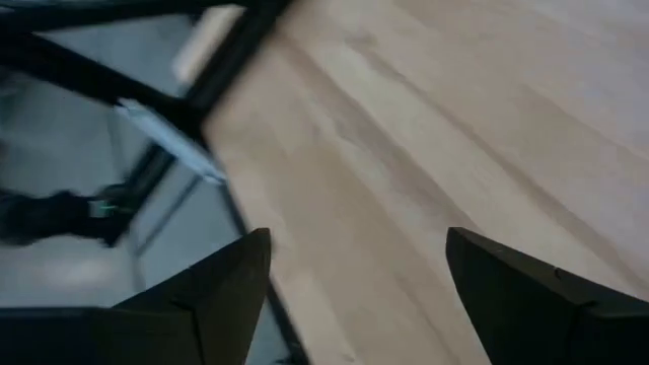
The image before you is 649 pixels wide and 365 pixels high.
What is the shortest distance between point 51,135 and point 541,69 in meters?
4.937

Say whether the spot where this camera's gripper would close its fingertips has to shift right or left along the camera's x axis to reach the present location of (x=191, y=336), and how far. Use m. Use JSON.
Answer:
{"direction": "left", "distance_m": 0.034}

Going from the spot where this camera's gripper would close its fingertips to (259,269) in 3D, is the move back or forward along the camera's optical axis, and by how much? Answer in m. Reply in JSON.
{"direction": "back", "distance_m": 0.017}

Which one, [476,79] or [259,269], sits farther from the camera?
[476,79]

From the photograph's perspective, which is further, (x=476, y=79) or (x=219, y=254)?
(x=476, y=79)

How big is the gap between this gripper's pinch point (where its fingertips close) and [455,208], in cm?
15.9

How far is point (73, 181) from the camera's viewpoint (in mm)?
3033

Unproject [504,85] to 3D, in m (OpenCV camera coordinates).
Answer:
(0.133, -0.075, 0.243)

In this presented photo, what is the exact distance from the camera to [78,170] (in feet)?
9.957

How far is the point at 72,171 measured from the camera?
312.9 cm

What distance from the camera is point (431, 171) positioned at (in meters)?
0.261

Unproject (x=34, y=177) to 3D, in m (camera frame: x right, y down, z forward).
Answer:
(-3.368, -0.087, 3.753)

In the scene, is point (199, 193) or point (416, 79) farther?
point (199, 193)

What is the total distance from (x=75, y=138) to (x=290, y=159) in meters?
3.911

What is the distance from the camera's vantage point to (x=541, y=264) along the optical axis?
76 millimetres

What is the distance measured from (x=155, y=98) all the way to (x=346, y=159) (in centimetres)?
28.0

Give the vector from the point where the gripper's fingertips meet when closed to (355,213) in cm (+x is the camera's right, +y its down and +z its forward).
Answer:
(1.6, 0.7, 18.5)

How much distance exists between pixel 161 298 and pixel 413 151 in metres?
0.243

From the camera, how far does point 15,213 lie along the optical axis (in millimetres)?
455

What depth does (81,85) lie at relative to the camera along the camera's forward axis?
1.202 feet

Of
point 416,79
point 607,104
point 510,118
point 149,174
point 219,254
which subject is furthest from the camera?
point 149,174

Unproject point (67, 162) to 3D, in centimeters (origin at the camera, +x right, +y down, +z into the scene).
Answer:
(-261.4, -22.9, 327.9)

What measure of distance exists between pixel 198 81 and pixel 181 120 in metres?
0.064

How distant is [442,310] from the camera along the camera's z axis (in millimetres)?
232

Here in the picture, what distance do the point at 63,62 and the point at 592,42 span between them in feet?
1.567

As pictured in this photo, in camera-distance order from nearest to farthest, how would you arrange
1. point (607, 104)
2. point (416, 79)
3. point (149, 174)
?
point (607, 104) < point (416, 79) < point (149, 174)

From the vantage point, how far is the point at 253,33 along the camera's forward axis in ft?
1.410
